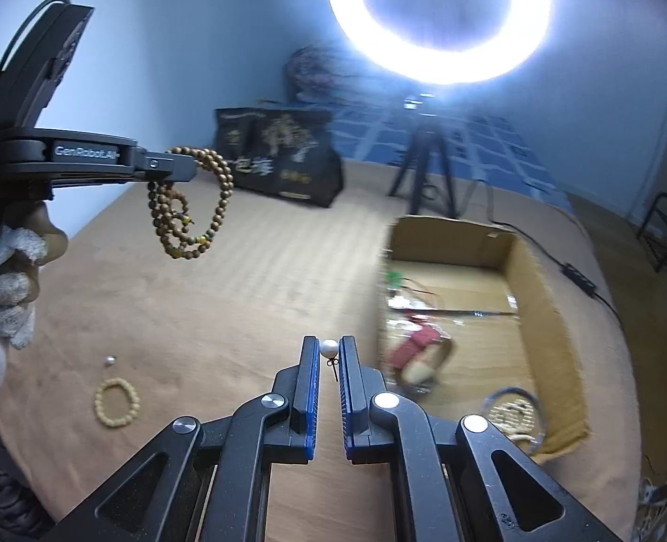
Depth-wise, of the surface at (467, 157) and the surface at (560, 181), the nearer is the surface at (467, 157).
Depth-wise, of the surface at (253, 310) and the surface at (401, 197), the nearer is the surface at (253, 310).
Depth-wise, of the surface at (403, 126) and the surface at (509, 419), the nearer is the surface at (509, 419).
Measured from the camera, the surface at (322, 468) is 187 mm away.
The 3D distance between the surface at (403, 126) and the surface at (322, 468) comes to 904 mm.
